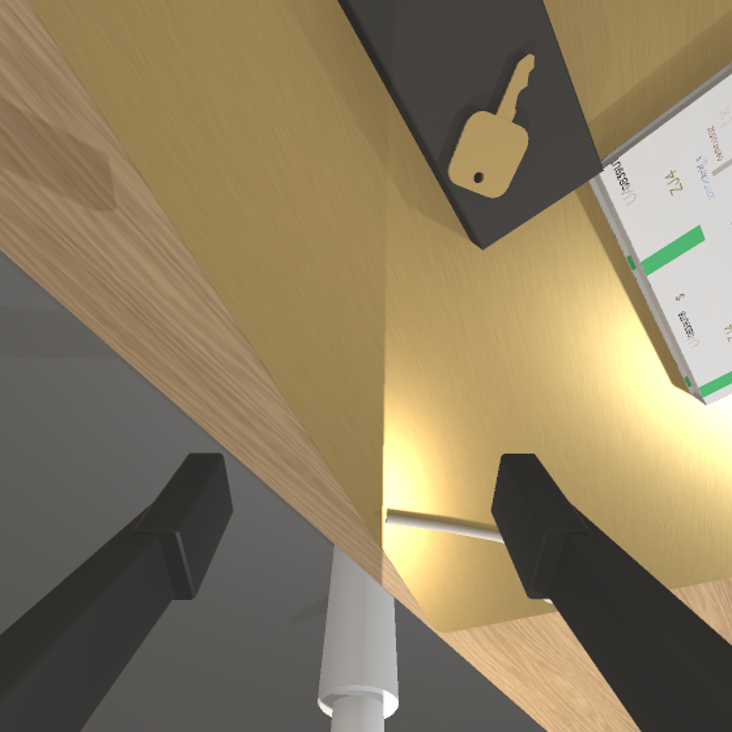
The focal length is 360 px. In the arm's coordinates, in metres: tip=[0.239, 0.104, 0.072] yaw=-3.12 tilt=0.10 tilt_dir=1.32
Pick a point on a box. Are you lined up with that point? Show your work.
Box: pixel (469, 77)
Going straight down, the gripper lands at: (368, 336)
Offset right in the image ~ 0.035 m
Offset up in the image ~ 0.112 m
Image right, in the arm's axes = (cos(yaw), sin(yaw)) = (cos(-3.12), sin(-3.12)) = (-1.000, -0.022)
Image up, in the arm's axes = (-sin(yaw), cos(yaw)) = (0.022, -1.000)
Move = offset right * image right + offset up * image up = 0.035 * (-1.000, -0.022) + 0.112 * (0.022, -1.000) = (-0.033, -0.113) m
Target = tip + move = (0.239, 0.104) + (-0.033, -0.113) = (0.206, -0.009) m
Length of the move = sqrt((-0.033)**2 + (-0.113)**2) = 0.118 m
Lined up (within 0.02 m)? 0.118 >= 0.02, so no
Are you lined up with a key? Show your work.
Key: pixel (493, 141)
Going straight down, the gripper lands at: (368, 336)
Offset right in the image ~ 0.047 m
Offset up in the image ~ 0.092 m
Image right, in the arm's axes = (cos(yaw), sin(yaw)) = (cos(-3.12), sin(-3.12)) = (-1.000, -0.022)
Image up, in the arm's axes = (-sin(yaw), cos(yaw)) = (0.022, -1.000)
Move = offset right * image right + offset up * image up = 0.047 * (-1.000, -0.022) + 0.092 * (0.022, -1.000) = (-0.045, -0.093) m
Target = tip + move = (0.239, 0.104) + (-0.045, -0.093) = (0.194, 0.011) m
Length of the move = sqrt((-0.045)**2 + (-0.093)**2) = 0.103 m
Lined up (within 0.02 m)? 0.103 >= 0.02, so no
